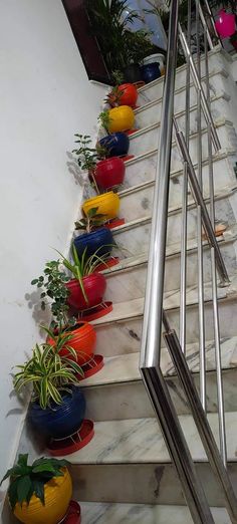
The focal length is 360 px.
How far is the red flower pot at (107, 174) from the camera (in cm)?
253.7
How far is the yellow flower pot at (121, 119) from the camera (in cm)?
288.3
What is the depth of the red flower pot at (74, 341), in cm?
167.6
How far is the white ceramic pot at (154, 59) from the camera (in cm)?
371.5
